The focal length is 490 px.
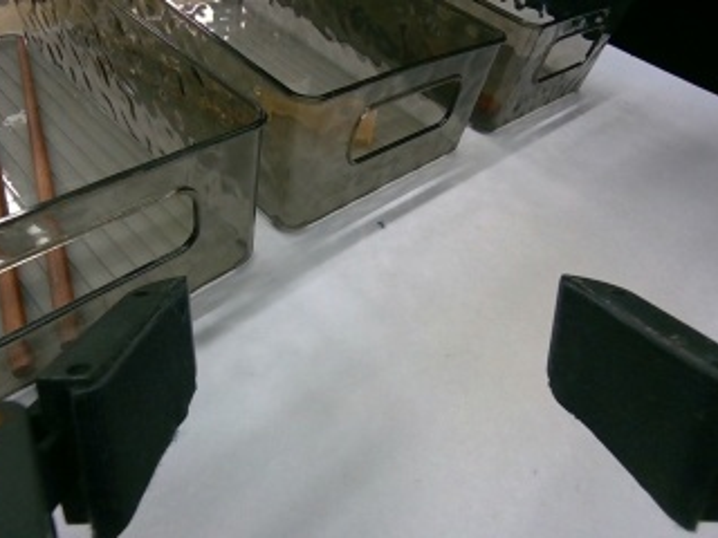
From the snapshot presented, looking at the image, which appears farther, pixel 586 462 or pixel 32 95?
pixel 32 95

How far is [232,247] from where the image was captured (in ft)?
0.69

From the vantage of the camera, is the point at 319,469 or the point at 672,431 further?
the point at 319,469

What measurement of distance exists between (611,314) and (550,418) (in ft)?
0.46

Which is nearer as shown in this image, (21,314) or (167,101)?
(21,314)

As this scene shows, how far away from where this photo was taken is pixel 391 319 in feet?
0.73

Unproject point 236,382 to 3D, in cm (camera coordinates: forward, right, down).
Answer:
(18.8, -4.8, 4.4)

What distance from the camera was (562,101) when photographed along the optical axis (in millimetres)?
409

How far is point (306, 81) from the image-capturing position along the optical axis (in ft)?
1.15

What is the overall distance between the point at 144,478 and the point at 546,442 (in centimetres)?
16.9

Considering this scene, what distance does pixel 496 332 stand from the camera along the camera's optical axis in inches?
9.10

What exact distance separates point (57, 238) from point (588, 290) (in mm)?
138

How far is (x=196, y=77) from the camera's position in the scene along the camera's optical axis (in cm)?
19.9

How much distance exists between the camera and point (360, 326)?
0.717 feet

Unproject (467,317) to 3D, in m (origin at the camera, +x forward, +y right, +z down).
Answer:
(0.235, 0.051, 0.023)

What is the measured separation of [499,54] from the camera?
31.7cm

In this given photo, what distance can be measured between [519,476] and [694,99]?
17.71 inches
